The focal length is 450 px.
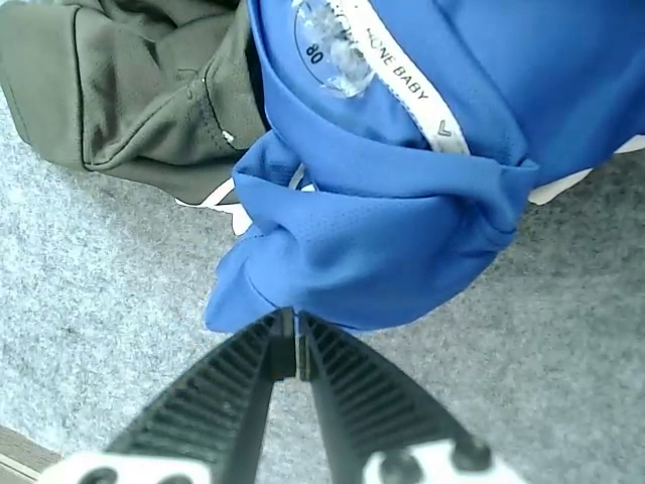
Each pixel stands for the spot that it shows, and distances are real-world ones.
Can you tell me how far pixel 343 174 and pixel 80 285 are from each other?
0.186 metres

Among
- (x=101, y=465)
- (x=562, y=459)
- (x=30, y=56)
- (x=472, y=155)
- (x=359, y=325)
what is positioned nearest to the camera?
(x=101, y=465)

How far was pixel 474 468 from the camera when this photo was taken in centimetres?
7.1

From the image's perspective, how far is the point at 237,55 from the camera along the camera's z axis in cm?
15.8

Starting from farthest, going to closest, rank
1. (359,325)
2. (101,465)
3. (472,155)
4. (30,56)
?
(30,56), (359,325), (472,155), (101,465)

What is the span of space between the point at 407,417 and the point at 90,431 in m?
0.240

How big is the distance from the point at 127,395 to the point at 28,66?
170 millimetres

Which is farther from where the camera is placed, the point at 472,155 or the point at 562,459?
the point at 562,459

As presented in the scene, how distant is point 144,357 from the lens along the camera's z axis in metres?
0.246

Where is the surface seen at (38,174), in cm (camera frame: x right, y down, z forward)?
(-15.0, -3.6, 24.3)

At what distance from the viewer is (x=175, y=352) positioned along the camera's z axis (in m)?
0.242

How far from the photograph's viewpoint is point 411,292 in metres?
0.137

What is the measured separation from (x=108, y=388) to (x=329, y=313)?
0.573 ft

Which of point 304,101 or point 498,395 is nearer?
point 304,101

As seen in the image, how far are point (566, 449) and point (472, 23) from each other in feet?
0.613

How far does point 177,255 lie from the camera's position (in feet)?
0.768

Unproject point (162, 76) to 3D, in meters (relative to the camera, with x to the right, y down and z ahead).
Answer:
(-0.061, -0.065, 0.178)

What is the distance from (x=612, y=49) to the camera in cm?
12.4

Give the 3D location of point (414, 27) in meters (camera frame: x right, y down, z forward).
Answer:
(0.027, -0.062, 0.131)

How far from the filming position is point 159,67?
0.593 feet

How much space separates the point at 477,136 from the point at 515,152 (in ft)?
0.042

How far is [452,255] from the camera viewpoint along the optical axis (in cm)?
13.8

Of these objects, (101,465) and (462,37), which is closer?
(101,465)
